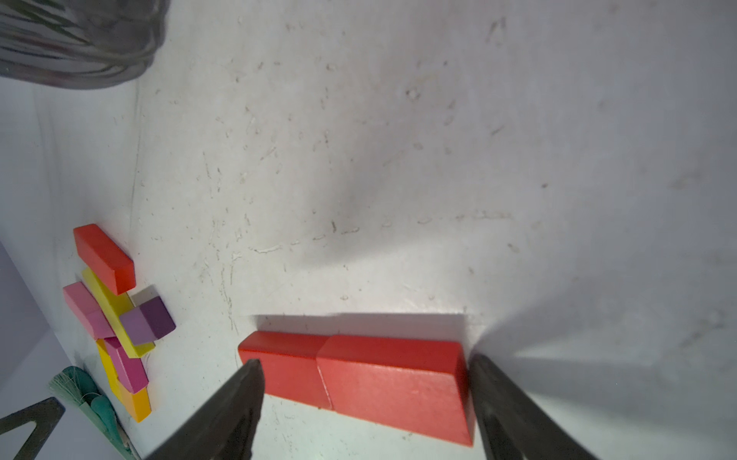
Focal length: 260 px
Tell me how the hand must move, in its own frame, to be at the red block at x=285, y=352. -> left: 1.6 inches, down: 0.9 inches and forward: 1.0 inches
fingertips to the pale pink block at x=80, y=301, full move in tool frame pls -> left: 12.9 inches, down: 4.6 inches and forward: 6.5 inches
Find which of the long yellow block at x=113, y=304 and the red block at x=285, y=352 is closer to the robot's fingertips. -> the red block
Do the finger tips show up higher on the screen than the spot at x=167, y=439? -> yes
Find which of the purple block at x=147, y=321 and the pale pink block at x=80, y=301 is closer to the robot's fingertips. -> the purple block
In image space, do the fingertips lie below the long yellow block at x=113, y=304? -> yes
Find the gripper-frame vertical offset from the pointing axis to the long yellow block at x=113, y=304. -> down: 3.1 inches
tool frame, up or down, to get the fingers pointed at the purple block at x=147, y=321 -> down
